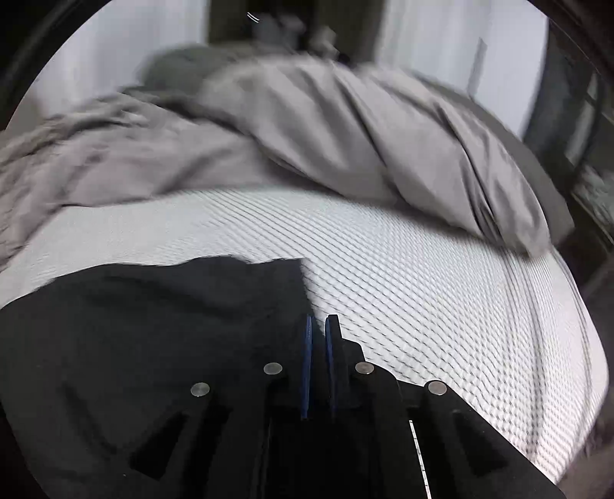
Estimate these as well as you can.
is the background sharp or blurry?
The background is blurry.
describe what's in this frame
A black gripper reaches over a bed with a white textured cover, with a dark cloth lying on it and crumpled grey bedding behind.
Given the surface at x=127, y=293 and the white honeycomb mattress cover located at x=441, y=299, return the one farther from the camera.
The white honeycomb mattress cover located at x=441, y=299.
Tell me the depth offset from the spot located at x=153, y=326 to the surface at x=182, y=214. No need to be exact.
14 centimeters.
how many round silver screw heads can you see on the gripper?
There are four round silver screw heads on the gripper.
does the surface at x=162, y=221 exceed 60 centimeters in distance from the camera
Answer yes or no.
No.
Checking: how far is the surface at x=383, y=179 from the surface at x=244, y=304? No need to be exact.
25 centimeters.
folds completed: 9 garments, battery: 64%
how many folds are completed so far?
9 garments have been folded so far.
